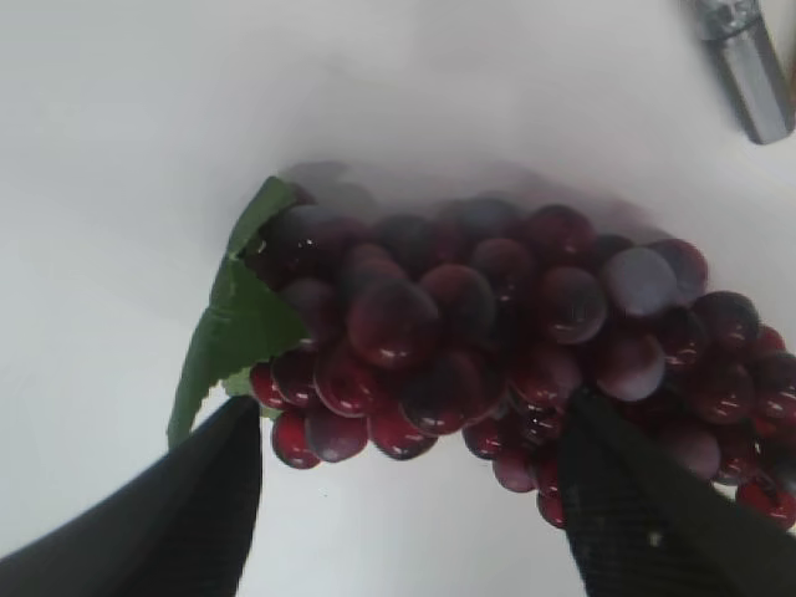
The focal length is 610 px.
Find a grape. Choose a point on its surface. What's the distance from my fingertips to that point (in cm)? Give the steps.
Where the fingertips would meet: at (409, 439), depth ~ 12.0 cm
Grape: at (393, 317), depth ~ 11.7 cm
Forward = object depth - fingertip depth = 11.7 - 12.0 = -0.3 cm
Right of the fingertips ~ -0.3 cm
Down from the fingertips ~ -2.4 cm
Total distance = sqrt(forward**2 + right**2 + down**2) = sqrt((-0.3)**2 + (-0.3)**2 + (-2.4)**2) = 2.4 cm
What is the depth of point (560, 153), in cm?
16.6
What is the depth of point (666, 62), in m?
0.154
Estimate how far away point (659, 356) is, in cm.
13.8
